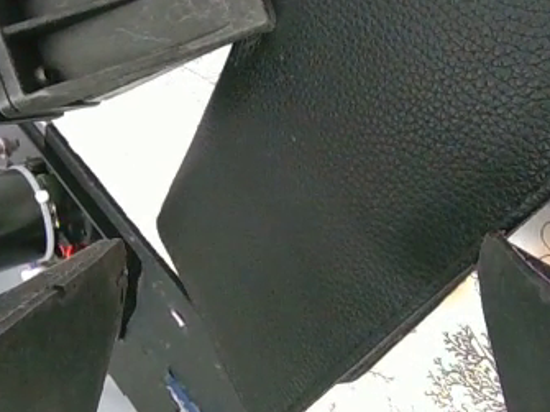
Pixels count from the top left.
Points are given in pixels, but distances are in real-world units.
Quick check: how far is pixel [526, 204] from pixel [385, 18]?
58 millimeters
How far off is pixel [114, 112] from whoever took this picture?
339 millimeters
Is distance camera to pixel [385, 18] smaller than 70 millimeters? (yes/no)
No
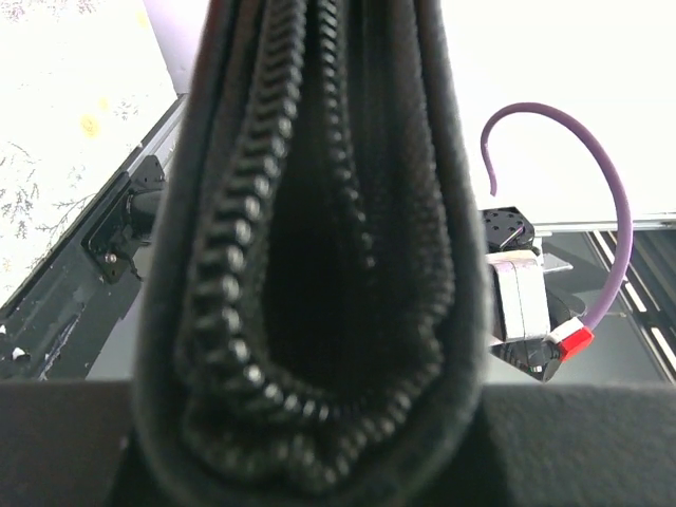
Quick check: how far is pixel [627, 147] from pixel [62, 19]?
896 millimeters
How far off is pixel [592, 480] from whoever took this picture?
29 millimeters
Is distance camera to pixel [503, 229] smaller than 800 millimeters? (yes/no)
Yes
